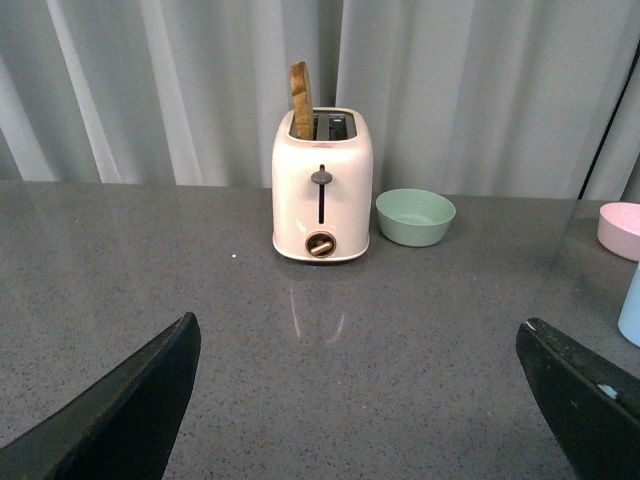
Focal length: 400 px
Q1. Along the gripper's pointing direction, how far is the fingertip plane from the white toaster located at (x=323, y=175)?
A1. Still 349mm.

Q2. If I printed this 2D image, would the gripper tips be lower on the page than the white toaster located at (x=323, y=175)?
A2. Yes.

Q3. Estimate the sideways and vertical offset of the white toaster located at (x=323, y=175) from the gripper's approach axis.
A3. It's 4mm to the left and 86mm down.

